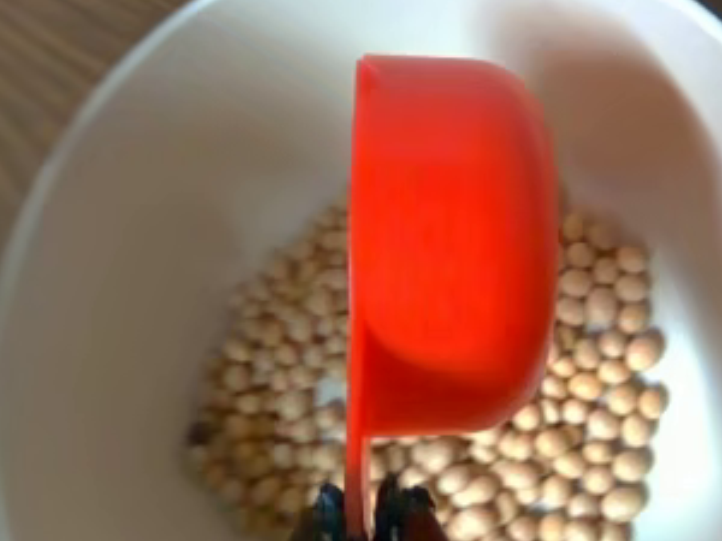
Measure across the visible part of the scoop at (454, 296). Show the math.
Actual size ≈ 2.6 cm
Edges: (351, 295), (553, 298)
Apparent size = √((553 - 351)² + (298 - 295)²) = 202 px
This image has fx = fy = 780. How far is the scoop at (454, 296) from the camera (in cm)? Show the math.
Depth = focal length × actual size / apparent size = 780 × 2.6 / 202 = 10.0 cm
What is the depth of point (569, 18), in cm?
14.4
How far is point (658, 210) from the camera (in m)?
0.167
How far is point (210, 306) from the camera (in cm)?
21.0
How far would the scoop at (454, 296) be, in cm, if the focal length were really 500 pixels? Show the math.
Depth = focal length × actual size / apparent size = 500 × 2.6 / 202 = 6.4 cm
